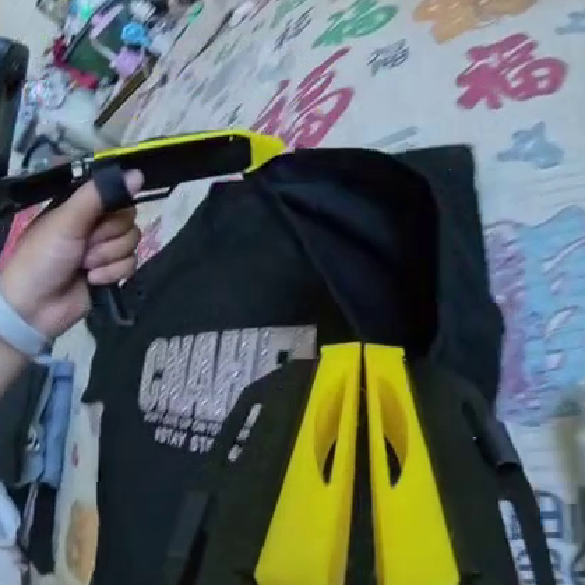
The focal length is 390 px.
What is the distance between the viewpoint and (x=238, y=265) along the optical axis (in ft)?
1.380

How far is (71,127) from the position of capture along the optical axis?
1591 mm

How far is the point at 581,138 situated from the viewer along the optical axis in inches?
9.08

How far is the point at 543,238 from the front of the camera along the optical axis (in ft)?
0.733

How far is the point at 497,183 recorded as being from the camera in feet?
0.858

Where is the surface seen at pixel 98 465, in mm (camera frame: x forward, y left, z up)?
(498, 287, -231)

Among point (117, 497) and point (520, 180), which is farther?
point (117, 497)

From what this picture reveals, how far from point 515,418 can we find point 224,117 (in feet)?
2.035

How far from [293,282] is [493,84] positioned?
25.5 centimetres

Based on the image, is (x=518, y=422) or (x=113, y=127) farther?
(x=113, y=127)

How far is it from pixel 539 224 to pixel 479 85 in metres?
0.165

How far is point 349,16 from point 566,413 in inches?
23.54

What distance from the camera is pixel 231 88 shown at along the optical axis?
26.89 inches

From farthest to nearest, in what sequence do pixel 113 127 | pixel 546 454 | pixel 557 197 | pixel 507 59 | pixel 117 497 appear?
pixel 113 127
pixel 117 497
pixel 507 59
pixel 557 197
pixel 546 454

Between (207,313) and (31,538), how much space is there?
637mm

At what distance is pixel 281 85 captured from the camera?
544 mm

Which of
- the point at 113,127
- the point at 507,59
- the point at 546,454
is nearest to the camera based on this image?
the point at 546,454

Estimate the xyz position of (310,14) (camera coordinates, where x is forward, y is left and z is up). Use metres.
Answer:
(0.607, -0.011, 0.485)

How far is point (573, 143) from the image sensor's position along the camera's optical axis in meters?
0.234

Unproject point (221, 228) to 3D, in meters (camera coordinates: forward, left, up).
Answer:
(0.466, 0.084, 0.076)

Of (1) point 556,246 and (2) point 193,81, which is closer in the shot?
(1) point 556,246

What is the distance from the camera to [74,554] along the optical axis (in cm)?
52.8

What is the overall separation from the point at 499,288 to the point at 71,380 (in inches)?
29.53
